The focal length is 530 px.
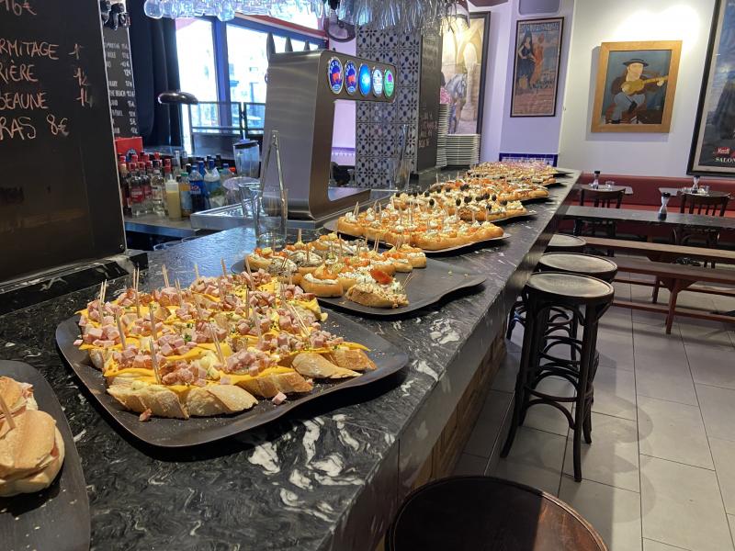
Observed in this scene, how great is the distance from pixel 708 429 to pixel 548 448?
3.58ft

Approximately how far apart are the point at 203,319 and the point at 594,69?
9357mm

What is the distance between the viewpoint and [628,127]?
882cm

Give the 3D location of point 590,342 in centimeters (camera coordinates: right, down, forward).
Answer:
(116, 35, 275)

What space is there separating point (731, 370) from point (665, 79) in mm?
6033

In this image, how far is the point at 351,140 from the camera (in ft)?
38.7

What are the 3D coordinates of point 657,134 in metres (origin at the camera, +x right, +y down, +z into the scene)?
(4.78, -2.33, 8.75)

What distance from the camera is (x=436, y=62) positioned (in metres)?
5.63

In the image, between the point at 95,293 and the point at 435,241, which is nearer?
the point at 95,293

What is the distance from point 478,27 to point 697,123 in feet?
12.9

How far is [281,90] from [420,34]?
2.44 m

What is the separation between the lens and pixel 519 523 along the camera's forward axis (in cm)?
138

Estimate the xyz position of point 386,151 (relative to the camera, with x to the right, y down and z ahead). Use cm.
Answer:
(19, -124, 529)

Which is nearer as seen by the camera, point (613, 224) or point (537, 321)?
point (537, 321)

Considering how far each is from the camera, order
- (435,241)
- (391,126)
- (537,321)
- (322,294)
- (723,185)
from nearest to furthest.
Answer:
1. (322,294)
2. (435,241)
3. (537,321)
4. (391,126)
5. (723,185)

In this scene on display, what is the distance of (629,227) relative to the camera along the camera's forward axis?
7.94 metres

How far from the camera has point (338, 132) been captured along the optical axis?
11969 millimetres

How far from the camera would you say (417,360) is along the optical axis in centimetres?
134

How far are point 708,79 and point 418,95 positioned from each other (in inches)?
228

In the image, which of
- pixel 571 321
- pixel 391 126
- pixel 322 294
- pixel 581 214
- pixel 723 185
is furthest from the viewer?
pixel 723 185

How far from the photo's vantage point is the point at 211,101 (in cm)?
877

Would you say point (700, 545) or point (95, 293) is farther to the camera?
point (700, 545)

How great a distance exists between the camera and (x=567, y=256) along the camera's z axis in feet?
11.8
